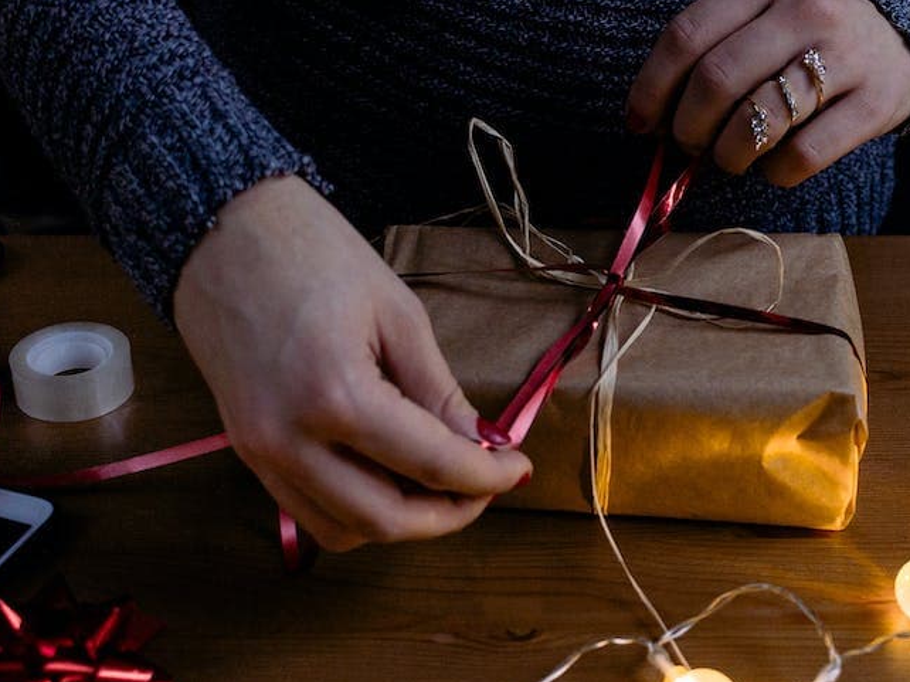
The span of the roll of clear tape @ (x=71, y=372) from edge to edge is 5.5 centimeters.
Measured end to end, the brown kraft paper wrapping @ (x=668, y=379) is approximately 21.2 centimeters.
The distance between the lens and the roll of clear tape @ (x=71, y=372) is 85.2 centimeters.
